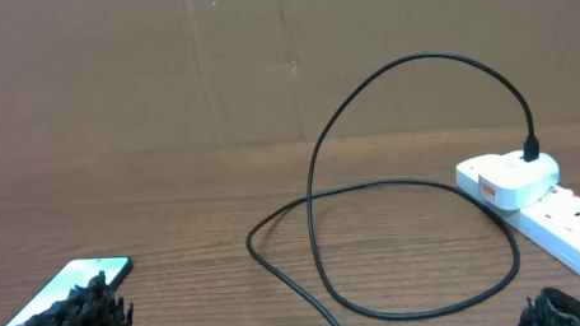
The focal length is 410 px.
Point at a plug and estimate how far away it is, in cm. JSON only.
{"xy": [517, 182], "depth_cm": 36.8}
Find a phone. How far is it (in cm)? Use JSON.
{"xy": [80, 270], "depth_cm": 41.6}
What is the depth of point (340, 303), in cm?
34.0
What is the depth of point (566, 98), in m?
0.575
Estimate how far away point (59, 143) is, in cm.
74.0
